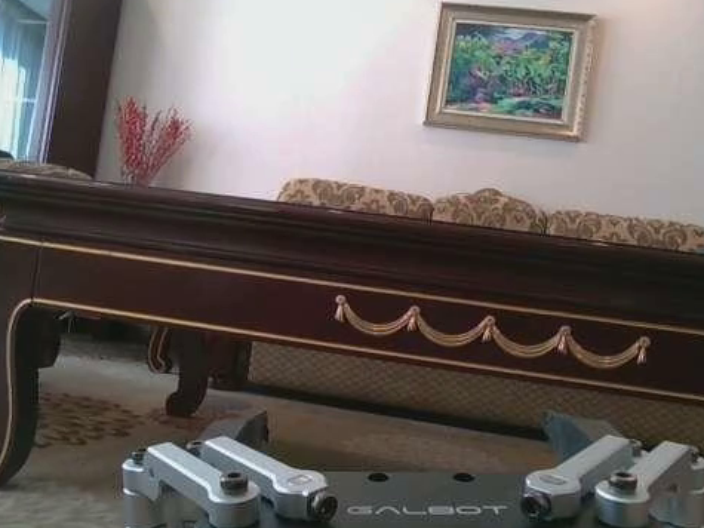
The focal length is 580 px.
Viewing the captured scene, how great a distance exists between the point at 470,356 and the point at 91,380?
1.532 m

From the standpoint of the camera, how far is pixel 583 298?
80.6cm

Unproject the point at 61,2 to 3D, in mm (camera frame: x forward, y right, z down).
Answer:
(2952, -1423, -1284)

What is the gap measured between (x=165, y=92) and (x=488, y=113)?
1.762 metres

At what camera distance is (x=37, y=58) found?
3.025 meters

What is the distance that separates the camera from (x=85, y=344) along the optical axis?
2755 mm

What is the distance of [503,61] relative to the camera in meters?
2.982

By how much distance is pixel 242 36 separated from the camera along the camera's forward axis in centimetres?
324.1

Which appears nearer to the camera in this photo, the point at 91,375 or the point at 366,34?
the point at 91,375

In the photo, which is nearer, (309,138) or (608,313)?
(608,313)

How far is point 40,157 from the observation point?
2897 millimetres

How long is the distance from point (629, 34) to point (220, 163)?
2215 millimetres

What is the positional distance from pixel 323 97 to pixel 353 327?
2478 millimetres

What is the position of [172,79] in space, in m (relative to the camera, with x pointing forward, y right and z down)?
(3.286, -0.986, -1.017)

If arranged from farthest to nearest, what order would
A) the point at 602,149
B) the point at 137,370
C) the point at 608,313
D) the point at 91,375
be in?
the point at 602,149 → the point at 137,370 → the point at 91,375 → the point at 608,313

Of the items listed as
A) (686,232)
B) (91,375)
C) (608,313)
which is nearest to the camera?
(608,313)

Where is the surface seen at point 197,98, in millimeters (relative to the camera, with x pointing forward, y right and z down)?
(3249, -839, -902)

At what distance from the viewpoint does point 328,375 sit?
2046 mm

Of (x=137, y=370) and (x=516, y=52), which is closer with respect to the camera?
(x=137, y=370)

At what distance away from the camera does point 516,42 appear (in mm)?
2977

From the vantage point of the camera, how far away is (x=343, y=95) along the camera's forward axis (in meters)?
3.115

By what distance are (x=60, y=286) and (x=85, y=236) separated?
0.091m

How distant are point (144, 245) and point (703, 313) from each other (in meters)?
0.826
